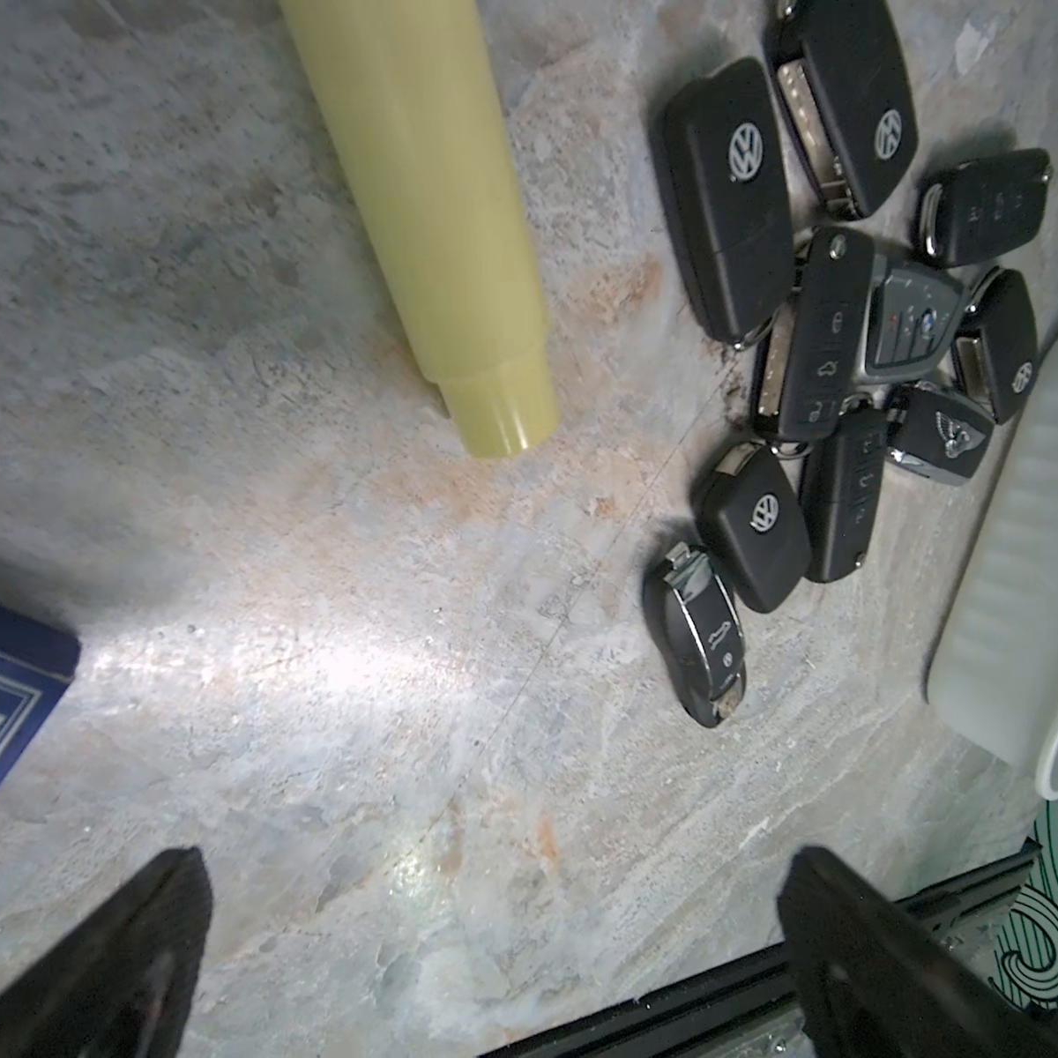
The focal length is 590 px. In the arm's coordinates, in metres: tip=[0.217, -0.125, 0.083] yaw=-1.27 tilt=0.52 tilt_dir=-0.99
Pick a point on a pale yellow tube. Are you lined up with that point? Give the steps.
Pale yellow tube: pixel (391, 56)
Going straight down, the gripper lands at: (350, 654)
Gap right in the image ≈ 0.007 m
Gap up in the image ≈ 0.117 m
Image right, in the arm's axes = (cos(yaw), sin(yaw)) = (cos(-1.27), sin(-1.27)) = (0.296, -0.955)
Image up, in the arm's axes = (-sin(yaw), cos(yaw)) = (0.955, 0.296)
Move = gap right × image right + gap up × image up = 0.007 × (0.296, -0.955) + 0.117 × (0.955, 0.296) = (0.114, 0.028) m
Target = tip + move = (0.217, -0.125) + (0.114, 0.028) = (0.331, -0.097) m
Length of the move = √(0.114² + 0.028²) = 0.117 m
Lined up (within 0.02 m)? 0.117 ≥ 0.02, so no
